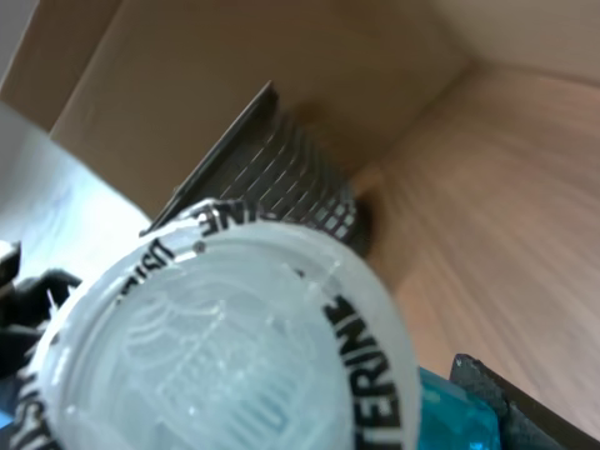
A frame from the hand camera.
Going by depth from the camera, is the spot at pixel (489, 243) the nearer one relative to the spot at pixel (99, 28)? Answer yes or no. Yes
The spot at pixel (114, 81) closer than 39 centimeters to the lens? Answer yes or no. No
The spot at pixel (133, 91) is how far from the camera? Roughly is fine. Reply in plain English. It's roughly 89 centimeters from the lens.
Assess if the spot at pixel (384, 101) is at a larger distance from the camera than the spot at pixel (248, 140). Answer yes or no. Yes
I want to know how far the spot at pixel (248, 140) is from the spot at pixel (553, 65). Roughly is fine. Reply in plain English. Just about 41 centimeters.
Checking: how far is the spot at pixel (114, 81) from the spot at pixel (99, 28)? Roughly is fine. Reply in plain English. roughly 11 centimeters
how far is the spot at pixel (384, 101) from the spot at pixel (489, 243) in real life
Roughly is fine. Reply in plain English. It comes to 51 centimeters.
